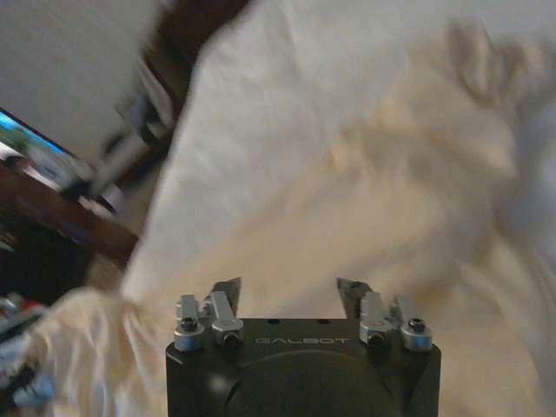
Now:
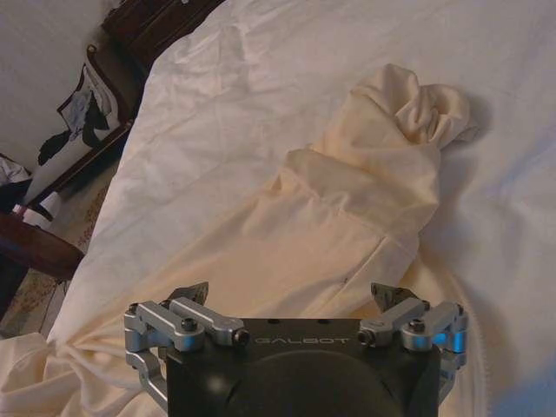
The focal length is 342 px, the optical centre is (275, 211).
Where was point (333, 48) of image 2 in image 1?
[386, 18]
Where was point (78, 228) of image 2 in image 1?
[138, 217]
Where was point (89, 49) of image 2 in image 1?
[147, 52]
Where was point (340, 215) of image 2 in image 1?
[398, 187]
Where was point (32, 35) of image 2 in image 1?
[95, 41]
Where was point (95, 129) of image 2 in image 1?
[151, 128]
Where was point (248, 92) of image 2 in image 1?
[296, 73]
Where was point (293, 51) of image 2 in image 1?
[343, 27]
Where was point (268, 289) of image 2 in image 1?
[319, 267]
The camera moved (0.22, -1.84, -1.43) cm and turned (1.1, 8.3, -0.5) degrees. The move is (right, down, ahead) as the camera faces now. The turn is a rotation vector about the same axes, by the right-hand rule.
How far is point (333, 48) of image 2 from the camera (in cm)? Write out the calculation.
Match in image 1: (386, 18)
Lens distortion: small
Corrected for the turn = (386, 18) rotated by (-1.1, -8.3, 0.5) degrees = (334, 34)
Disparity in y = 34 - 48 = -14 px
Pixels from centre = 34 - 211 = -177 px
Depth = (focal length × move down - pixels from centre × move ahead) / disparity = (342 × (-1.84) - (-177) × (-1.43)) / (-14) = (-629.28 - 253.11) / (-14) = -882.39 / (-14) = 63.0 cm
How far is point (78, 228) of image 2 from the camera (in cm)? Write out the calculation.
Match in image 1: (138, 217)
Lens distortion: small
Corrected for the turn = (138, 217) rotated by (-1.1, -8.3, 0.5) degrees = (76, 223)
Disparity in y = 223 - 228 = -5 px, too small to triangulate
Depth ≈ 292.3 cm
